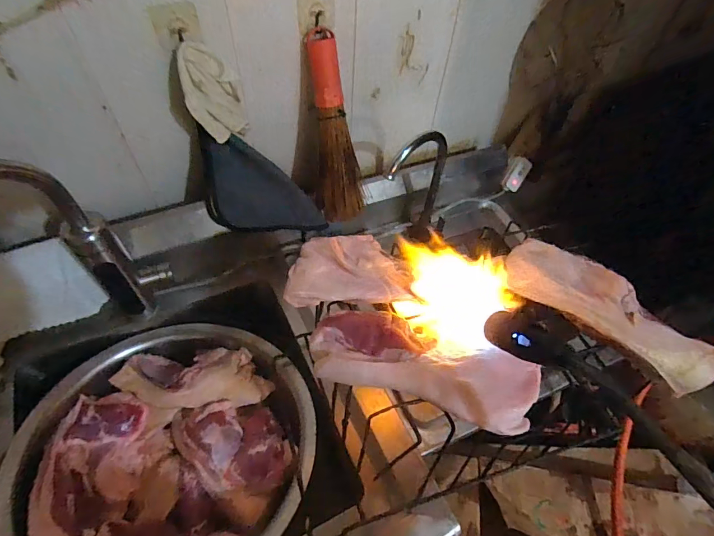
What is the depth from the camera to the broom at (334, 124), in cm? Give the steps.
Edges: (318, 26), (344, 221)
Real size across the line of sight: about 34.6 cm
Size in the image = sqrt((344 - 318)^2 + (221 - 26)^2) = 197 px
Focal length: about 410 px
Depth = focal length * real size / size in the image = 410 * 34.6 / 197 = 72.0 cm
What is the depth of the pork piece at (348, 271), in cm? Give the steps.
Edges: (285, 283), (410, 276)
Real size across the line of sight: about 14.1 cm
Size in the image = sqrt((410 - 285)^2 + (283 - 276)^2) = 125 px
Depth = focal length * real size / size in the image = 410 * 14.1 / 125 = 46.2 cm
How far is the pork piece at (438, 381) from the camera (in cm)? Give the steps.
Edges: (316, 360), (530, 427)
Real size across the line of sight: about 22.3 cm
Size in the image = sqrt((530 - 316)^2 + (427 - 360)^2) = 224 px
Depth = focal length * real size / size in the image = 410 * 22.3 / 224 = 40.8 cm
